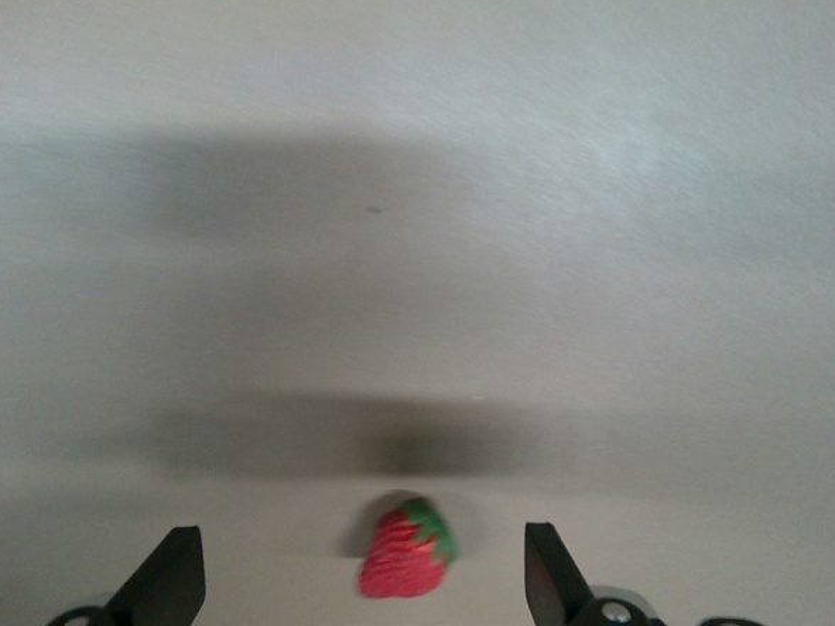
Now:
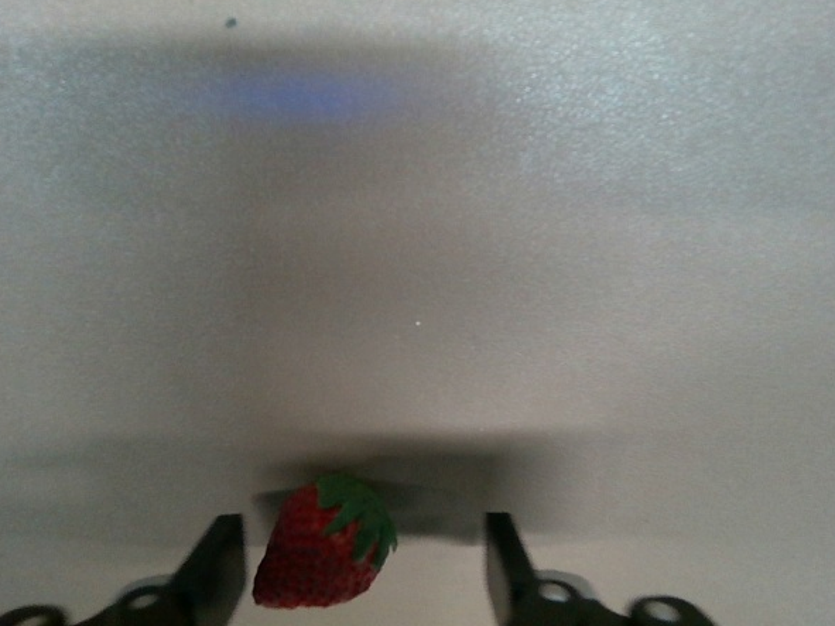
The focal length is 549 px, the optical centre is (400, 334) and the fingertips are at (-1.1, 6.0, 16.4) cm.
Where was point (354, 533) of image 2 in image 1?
[432, 543]
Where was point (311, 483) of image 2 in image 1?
[399, 508]
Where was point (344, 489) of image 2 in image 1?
[424, 512]
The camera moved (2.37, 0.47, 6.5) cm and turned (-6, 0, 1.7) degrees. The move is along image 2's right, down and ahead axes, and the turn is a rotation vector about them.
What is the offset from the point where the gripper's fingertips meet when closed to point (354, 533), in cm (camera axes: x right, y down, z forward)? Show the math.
Match in image 1: (432, 543)
Lens distortion: small
Without the rotation = (432, 543) rotated by (6, 0, -1.7) degrees = (436, 478)
Parallax in x = 436 - 354 = 82 px
Pixels from centre = 436 - 400 = 36 px
Depth = (focal length * move right - pixels from centre * move ahead) / parallax = (549 * 2.37 - 36 * 6.5) / 82 = (1301.13 - 234) / 82 = 1067.13 / 82 = 13.0 cm
Right of the camera = (x - centre x) * depth / focal length = (354 - 400) * 13.0 / 549 = -1.1 cm
Down from the camera = (y - centre y) * depth / focal length = (533 - 334) * 13.0 / 549 = 4.7 cm
Offset = (right, down, depth) - fingertips = (-1.1, 4.7, 13.0) - (-1.1, 6.0, 16.4) = (0.0, -1.3, -3.4) cm
Would closing now pinch that exact spot? maybe
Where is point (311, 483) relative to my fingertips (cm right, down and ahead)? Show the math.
Match in image 1: (399, 508)
Lens distortion: small
Without the rotation = (399, 508) rotated by (6, 0, -1.7) degrees = (403, 447)
Parallax in x = 403 - 311 = 92 px
Pixels from centre = 403 - 400 = 3 px
Depth = (focal length * move right - pixels from centre * move ahead) / parallax = (549 * 2.37 - 3 * 6.5) / 92 = (1301.13 - 19.5) / 92 = 1281.63 / 92 = 13.9 cm
Right of the camera = (x - centre x) * depth / focal length = (311 - 400) * 13.9 / 549 = -2.3 cm
Down from the camera = (y - centre y) * depth / focal length = (483 - 334) * 13.9 / 549 = 3.8 cm
Offset = (right, down, depth) - fingertips = (-2.3, 3.8, 13.9) - (-1.1, 6.0, 16.4) = (-1.2, -2.2, -2.5) cm
Would closing now pinch that exact spot? no
